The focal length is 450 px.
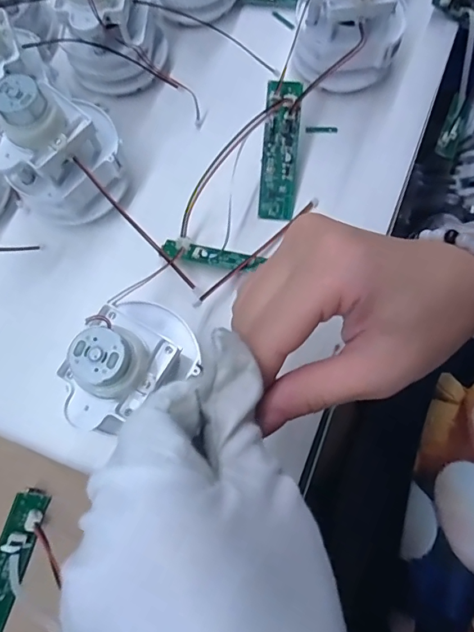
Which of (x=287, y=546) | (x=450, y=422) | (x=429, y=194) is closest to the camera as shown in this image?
(x=287, y=546)

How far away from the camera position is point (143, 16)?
28.6 cm

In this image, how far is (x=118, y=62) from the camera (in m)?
0.289

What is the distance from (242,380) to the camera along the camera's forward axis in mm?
143

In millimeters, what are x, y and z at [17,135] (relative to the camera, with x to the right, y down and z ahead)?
(-116, -95, 235)

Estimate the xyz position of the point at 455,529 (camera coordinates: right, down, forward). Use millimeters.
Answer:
(147, 144, 305)

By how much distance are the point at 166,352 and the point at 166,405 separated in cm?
8.7

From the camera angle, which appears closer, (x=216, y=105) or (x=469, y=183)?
(x=216, y=105)

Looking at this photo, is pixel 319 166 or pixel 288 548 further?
pixel 319 166

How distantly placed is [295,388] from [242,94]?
0.766 feet

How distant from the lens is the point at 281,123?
0.275m

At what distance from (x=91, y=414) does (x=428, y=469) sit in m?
0.242

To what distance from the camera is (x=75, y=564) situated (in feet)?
0.352

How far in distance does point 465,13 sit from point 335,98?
12.0cm

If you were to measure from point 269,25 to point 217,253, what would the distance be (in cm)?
19.2

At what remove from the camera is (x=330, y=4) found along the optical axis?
0.860 ft

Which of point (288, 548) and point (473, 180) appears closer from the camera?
point (288, 548)

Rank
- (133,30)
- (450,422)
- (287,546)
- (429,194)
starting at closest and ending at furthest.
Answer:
1. (287,546)
2. (133,30)
3. (450,422)
4. (429,194)

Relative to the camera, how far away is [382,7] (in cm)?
25.8

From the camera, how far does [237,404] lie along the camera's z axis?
0.139m

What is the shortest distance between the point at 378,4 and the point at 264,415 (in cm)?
24.9

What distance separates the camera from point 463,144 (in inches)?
25.45

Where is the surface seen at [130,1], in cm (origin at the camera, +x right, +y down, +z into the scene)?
(-6.7, -19.7, 27.7)
